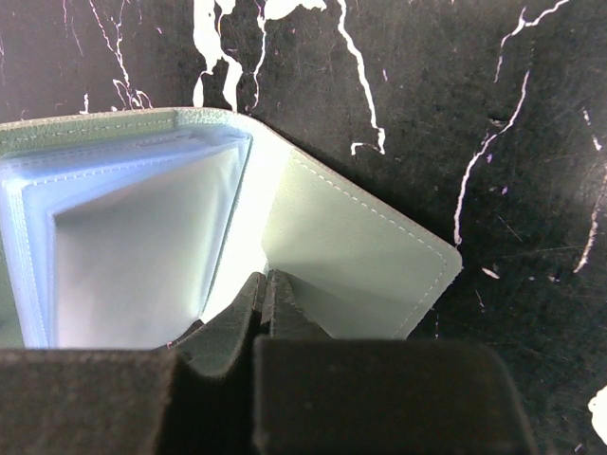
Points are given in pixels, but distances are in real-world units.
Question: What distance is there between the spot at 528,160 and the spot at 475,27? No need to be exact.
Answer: Somewhere around 32 millimetres.

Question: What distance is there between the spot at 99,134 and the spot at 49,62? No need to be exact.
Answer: Somewhere around 106 millimetres.

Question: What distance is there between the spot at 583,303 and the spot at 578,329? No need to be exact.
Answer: Somewhere around 8 millimetres.

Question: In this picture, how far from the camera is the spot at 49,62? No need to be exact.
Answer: Maybe 175 millimetres.

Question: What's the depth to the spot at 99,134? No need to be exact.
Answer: Around 102 millimetres.

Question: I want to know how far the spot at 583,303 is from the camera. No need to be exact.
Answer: The depth is 102 millimetres.

